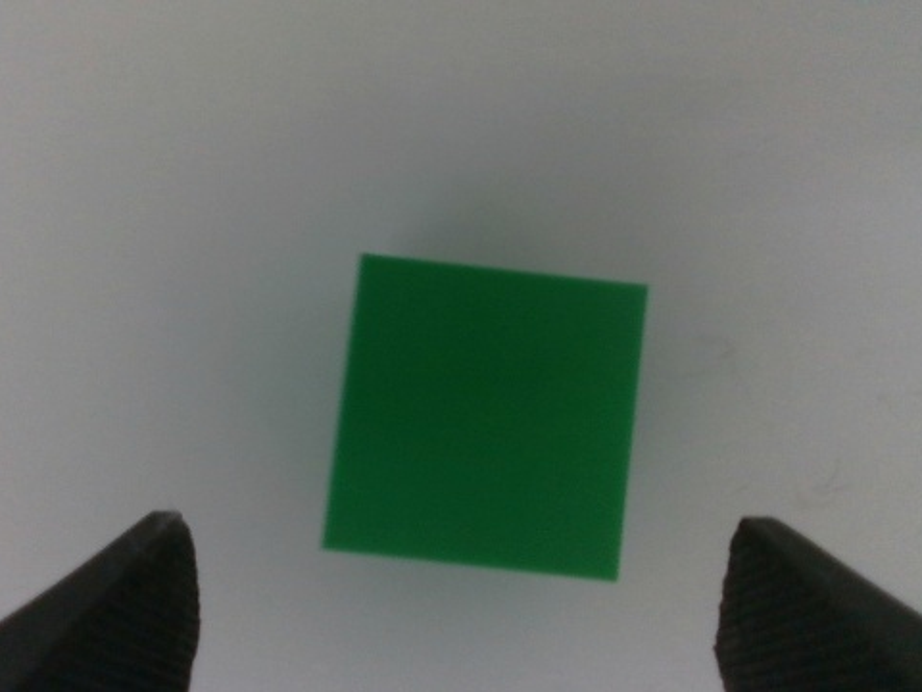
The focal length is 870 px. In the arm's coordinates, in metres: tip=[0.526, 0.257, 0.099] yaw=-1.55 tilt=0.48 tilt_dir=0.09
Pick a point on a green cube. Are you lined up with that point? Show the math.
Green cube: at (479, 471)
Where the gripper would land: (459, 554)
Error right in the image ≈ 0.003 m
Error up in the image ≈ 0.014 m
Image right, in the arm's axes = (cos(yaw), sin(yaw)) = (cos(-1.55), sin(-1.55)) = (0.021, -1.000)
Image up, in the arm's axes = (-sin(yaw), cos(yaw)) = (1.000, 0.021)
Move = error right × image right + error up × image up = 0.003 × (0.021, -1.000) + 0.014 × (1.000, 0.021) = (0.014, -0.003) m
Target = tip + move = (0.526, 0.257) + (0.014, -0.003) = (0.540, 0.254) m
Distance to move = √(0.014² + (-0.003)²) = 0.014 m
Lined up (within 0.02 m)? 0.014 < 0.02, so yes
